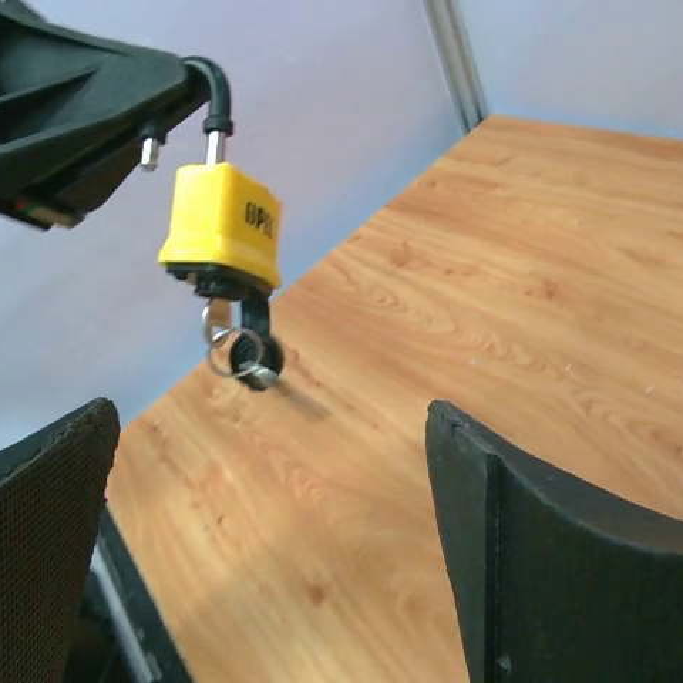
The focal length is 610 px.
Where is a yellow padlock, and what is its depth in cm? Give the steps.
Position in the image: (224, 231)
Edge pixels: (172, 205), (278, 229)
Apparent size = √((278 - 172)² + (229 - 205)²) = 109 px
True size ≈ 3.7 cm
Distance from the camera = focal length × true size / apparent size = 610 × 3.7 / 109 = 20.7 cm
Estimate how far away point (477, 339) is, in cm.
58.4
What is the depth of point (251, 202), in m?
0.20
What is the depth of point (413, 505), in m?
0.49
